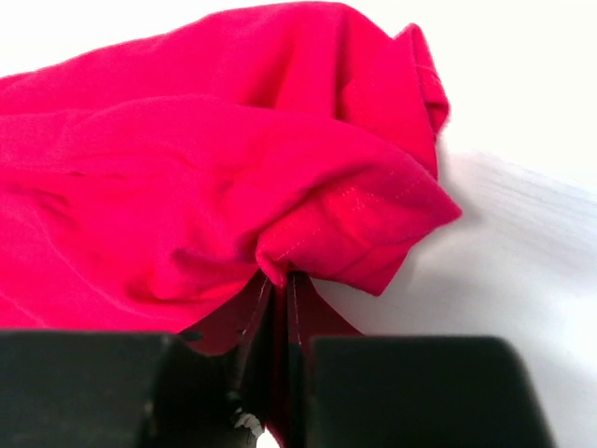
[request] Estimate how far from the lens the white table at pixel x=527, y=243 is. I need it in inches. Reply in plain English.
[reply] Judging by eye, the white table at pixel x=527, y=243 is 4.9 inches from the camera.
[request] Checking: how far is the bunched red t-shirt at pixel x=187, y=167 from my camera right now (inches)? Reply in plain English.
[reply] Along the camera's viewing axis, the bunched red t-shirt at pixel x=187, y=167 is 5.2 inches out.
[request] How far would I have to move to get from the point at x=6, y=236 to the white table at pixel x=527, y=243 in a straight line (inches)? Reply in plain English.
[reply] In the real scene, the point at x=6, y=236 and the white table at pixel x=527, y=243 are separated by 9.1 inches, point to point.
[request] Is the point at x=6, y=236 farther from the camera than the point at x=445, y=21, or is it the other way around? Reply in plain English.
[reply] Of the point at x=6, y=236 and the point at x=445, y=21, the one with the larger depth is the point at x=6, y=236.
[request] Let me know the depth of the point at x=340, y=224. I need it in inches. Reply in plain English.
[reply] The point at x=340, y=224 appears at a camera distance of 4.9 inches.
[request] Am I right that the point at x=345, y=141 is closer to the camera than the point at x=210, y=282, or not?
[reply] yes
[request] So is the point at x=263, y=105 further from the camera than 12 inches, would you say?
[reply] no
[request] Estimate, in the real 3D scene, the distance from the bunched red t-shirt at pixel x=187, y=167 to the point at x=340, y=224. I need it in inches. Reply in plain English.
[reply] The distance separating the bunched red t-shirt at pixel x=187, y=167 and the point at x=340, y=224 is roughly 2.3 inches.
